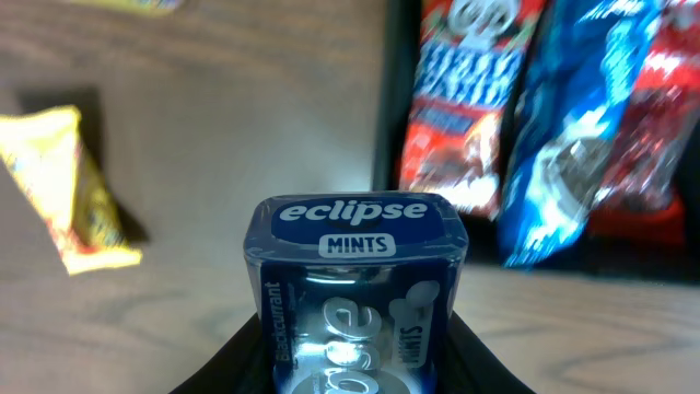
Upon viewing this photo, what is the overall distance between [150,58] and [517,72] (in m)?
0.228

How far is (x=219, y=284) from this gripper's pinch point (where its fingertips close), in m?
0.235

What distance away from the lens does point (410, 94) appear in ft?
0.612

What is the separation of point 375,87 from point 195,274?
0.211 m

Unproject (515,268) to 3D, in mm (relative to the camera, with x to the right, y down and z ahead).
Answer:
(86, 37, 186)

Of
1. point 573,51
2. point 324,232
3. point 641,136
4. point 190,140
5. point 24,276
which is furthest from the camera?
point 24,276

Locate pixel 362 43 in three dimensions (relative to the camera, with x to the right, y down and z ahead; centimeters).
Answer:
(0.6, -9.7, 22.3)

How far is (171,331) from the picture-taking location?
323 mm

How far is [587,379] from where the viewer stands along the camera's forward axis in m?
0.303

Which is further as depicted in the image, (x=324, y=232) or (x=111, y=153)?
(x=111, y=153)

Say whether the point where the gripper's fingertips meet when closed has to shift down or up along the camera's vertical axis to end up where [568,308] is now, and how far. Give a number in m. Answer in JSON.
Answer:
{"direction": "down", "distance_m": 0.054}

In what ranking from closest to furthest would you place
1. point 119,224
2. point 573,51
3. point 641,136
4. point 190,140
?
point 573,51 < point 641,136 < point 190,140 < point 119,224

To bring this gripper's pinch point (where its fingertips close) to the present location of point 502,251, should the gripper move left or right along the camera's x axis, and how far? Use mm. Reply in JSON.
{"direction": "right", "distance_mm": 81}

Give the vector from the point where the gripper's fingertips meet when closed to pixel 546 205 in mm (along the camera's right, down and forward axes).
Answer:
(95, -30, 76)

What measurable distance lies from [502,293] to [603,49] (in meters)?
0.193

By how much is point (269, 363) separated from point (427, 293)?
0.122 ft

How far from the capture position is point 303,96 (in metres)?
0.238

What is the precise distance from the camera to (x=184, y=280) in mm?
300

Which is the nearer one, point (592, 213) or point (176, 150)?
point (592, 213)

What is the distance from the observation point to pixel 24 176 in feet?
0.804

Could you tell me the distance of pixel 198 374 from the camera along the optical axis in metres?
0.060

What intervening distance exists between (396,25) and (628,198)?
168mm

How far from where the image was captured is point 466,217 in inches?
8.05

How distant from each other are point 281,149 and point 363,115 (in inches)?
2.47

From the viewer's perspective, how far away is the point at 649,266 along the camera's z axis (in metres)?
0.213

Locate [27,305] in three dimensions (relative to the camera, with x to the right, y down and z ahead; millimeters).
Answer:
(-302, 100, 326)

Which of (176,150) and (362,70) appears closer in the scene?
(362,70)
